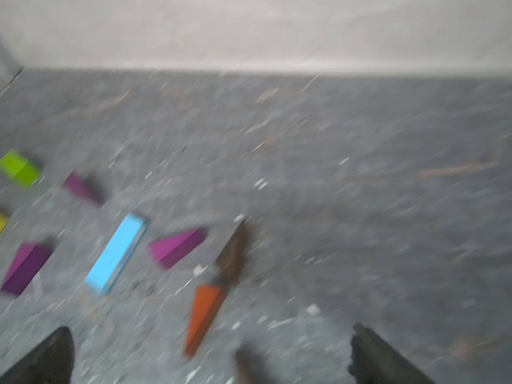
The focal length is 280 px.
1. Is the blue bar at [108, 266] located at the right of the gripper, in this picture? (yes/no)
No
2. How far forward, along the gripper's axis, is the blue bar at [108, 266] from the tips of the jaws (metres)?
0.190 m
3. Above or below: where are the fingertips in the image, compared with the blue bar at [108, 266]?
Below
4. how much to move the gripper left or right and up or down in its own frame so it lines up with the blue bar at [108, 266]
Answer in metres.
0.131 m left and 0.147 m down
